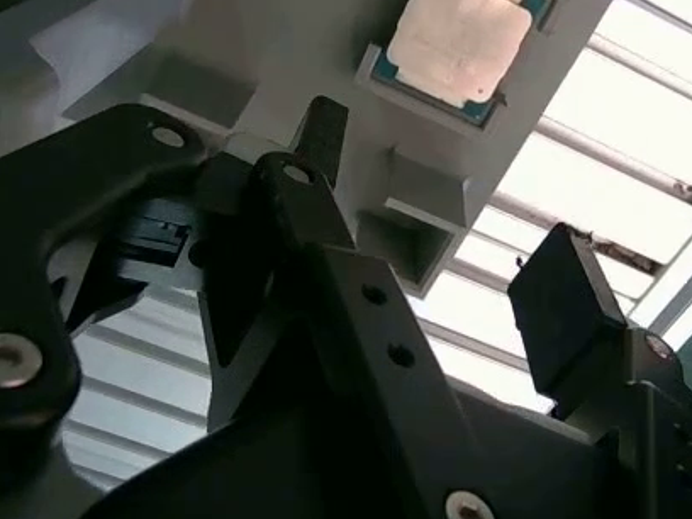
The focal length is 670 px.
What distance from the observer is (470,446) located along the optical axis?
2.82 inches

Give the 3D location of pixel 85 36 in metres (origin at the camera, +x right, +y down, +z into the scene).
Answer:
(-0.063, -0.055, 0.166)

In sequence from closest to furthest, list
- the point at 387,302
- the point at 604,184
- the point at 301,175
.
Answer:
the point at 387,302 → the point at 301,175 → the point at 604,184

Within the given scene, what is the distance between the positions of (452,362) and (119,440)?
0.20 metres

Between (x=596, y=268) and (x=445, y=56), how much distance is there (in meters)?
0.13

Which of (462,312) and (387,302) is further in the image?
(462,312)

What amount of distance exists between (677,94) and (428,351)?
22.8 cm

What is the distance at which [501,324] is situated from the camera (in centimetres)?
33.3

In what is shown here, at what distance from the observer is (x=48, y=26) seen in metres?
0.15

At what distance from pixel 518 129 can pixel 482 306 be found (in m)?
0.10

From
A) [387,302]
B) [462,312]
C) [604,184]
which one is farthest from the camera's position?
[462,312]

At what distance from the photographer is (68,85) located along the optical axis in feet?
0.52

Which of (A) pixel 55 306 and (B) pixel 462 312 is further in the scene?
(B) pixel 462 312

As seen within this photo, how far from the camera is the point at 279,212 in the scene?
0.10 metres

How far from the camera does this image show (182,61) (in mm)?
267

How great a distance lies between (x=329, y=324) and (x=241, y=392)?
0.03m

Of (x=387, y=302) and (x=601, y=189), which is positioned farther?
(x=601, y=189)

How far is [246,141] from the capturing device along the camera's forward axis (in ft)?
0.41

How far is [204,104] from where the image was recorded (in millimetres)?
246

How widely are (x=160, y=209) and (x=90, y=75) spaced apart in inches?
3.66

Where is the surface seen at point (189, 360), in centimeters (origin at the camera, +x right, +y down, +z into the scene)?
(-8.3, 5.3, 36.8)

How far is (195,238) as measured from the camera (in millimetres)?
106

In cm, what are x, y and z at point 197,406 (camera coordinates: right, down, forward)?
(-8.2, 8.2, 38.8)
